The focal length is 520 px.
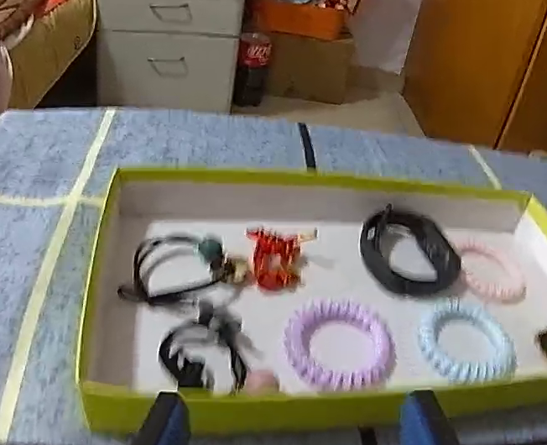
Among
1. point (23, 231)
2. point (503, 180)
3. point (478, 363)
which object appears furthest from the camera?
point (503, 180)

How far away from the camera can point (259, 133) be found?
397 millimetres

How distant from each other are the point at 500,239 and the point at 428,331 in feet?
0.409

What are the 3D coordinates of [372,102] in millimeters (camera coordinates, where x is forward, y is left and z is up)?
(1760, -345, 424)

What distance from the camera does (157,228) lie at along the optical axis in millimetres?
294

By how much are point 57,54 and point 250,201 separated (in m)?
0.961

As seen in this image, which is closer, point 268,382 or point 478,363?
point 268,382

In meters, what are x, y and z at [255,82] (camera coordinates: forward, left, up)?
(1.543, 0.057, 0.429)

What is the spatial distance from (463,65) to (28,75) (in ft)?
3.542

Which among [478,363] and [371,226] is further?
[371,226]

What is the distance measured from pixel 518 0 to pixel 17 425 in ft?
3.968

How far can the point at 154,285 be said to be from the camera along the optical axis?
10.19 inches

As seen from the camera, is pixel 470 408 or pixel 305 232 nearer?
pixel 470 408

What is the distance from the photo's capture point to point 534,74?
1002 millimetres

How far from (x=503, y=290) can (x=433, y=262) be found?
0.153 ft

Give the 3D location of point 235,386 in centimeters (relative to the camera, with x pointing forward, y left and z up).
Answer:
(21.3, 1.7, -7.0)

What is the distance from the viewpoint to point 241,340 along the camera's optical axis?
0.237m

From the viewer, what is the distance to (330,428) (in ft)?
0.676

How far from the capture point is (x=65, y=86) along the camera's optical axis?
1380 mm

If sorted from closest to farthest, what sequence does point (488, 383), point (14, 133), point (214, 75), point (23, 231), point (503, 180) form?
point (488, 383) → point (23, 231) → point (14, 133) → point (503, 180) → point (214, 75)

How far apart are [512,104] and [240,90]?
2.664 ft

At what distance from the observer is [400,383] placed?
0.229 m

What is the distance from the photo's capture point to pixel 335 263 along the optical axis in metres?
0.291
